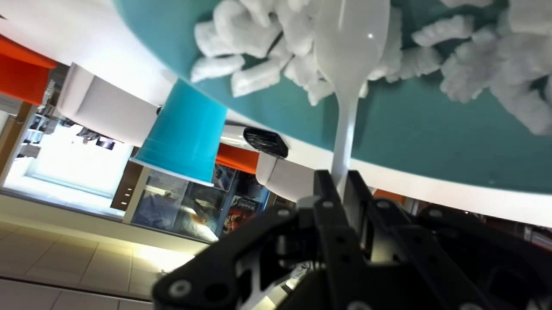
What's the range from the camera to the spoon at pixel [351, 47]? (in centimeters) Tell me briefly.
Close to 14.4 cm.

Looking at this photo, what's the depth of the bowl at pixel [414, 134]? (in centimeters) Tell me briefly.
It's about 17.0 cm away.

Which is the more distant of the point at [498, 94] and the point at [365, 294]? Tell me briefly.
The point at [498, 94] is further away.

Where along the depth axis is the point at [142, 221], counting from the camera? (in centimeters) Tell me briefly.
Its depth is about 580.6 cm.

